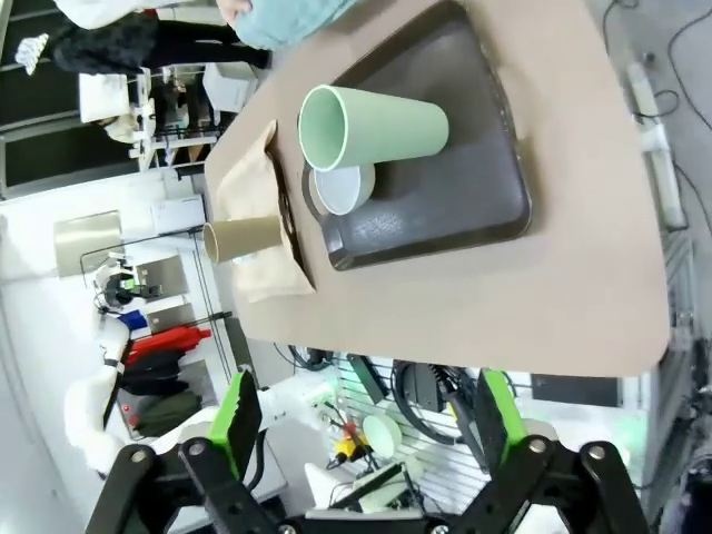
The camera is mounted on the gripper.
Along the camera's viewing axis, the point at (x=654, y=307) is 30.8 centimetres out.
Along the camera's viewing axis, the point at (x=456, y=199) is 47.0 centimetres out.
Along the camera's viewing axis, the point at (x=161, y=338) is 369.6 centimetres out.
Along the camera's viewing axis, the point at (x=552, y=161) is 36.3 centimetres out.
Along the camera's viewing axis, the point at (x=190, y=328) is 393.5 centimetres out.
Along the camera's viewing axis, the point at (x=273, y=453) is 437.0 centimetres out.
